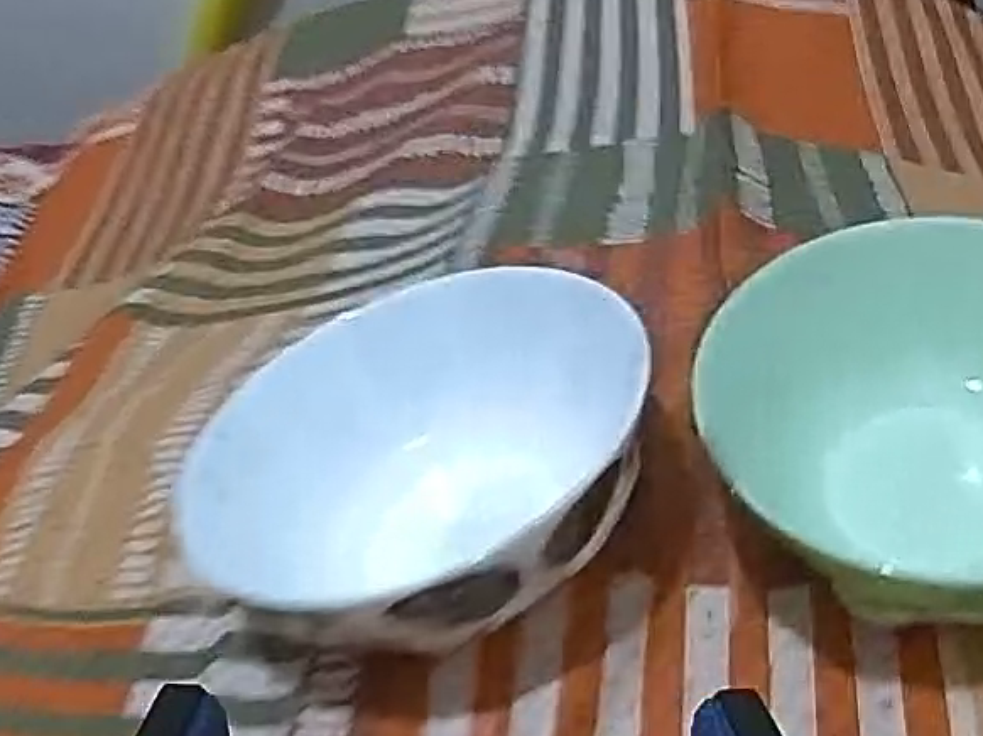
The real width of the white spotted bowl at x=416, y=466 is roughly 139 millimetres.
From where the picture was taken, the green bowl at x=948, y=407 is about 309 millimetres away.
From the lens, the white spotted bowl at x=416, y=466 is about 348 millimetres away.
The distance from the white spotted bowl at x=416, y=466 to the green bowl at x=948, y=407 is 176 millimetres.
